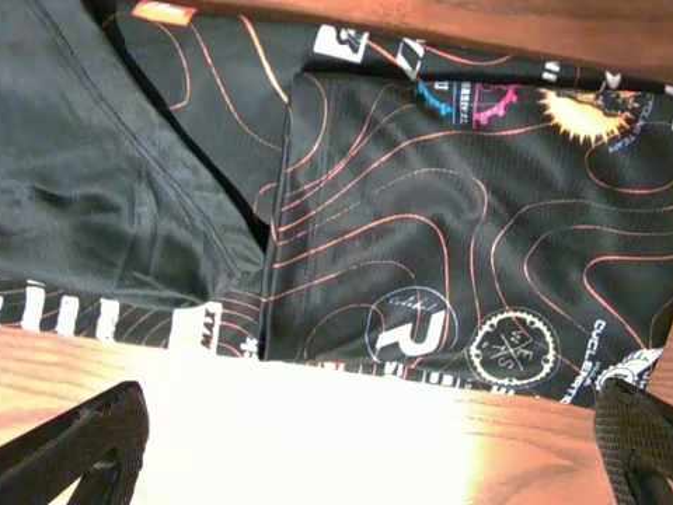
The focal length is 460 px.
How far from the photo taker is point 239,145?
0.216 m

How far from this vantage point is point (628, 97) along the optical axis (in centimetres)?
17.5

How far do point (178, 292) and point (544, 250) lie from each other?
0.171 metres

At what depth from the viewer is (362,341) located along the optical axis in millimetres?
226

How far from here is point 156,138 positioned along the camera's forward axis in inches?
8.58

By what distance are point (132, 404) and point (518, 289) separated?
169 mm

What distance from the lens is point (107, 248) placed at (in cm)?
22.3

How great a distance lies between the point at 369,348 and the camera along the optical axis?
0.745 feet

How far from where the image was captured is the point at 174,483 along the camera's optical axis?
0.285 metres

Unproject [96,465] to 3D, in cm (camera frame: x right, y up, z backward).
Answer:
(-4.3, -3.8, -8.5)

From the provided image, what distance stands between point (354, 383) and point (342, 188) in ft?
0.366

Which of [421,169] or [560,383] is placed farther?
[560,383]

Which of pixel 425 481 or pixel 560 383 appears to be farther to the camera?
pixel 425 481

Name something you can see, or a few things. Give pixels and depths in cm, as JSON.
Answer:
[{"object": "flat jersey", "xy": [484, 239], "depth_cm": 19.8}]

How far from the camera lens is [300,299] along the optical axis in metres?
0.221

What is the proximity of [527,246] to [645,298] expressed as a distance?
0.197 feet

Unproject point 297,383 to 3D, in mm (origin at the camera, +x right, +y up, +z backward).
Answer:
(-21, -73, -254)
